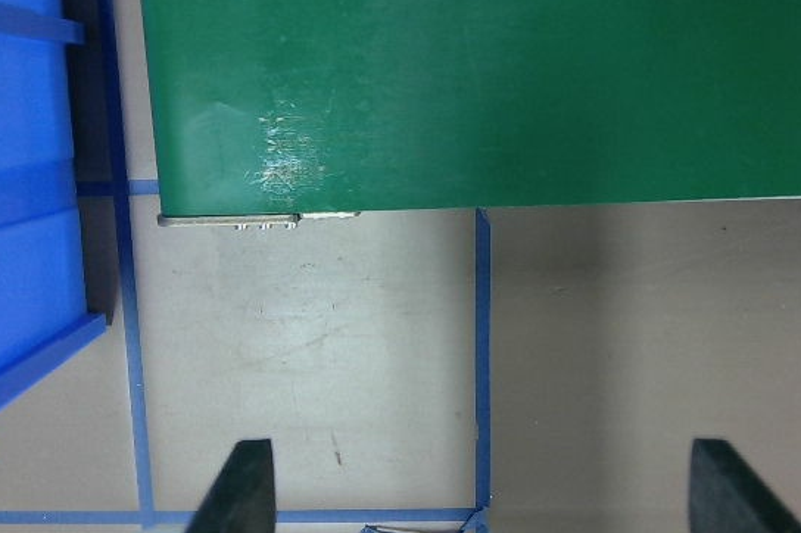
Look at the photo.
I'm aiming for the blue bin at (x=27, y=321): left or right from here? left
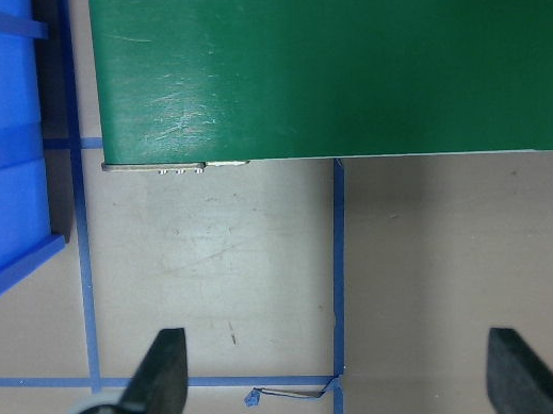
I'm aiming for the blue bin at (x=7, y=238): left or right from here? left
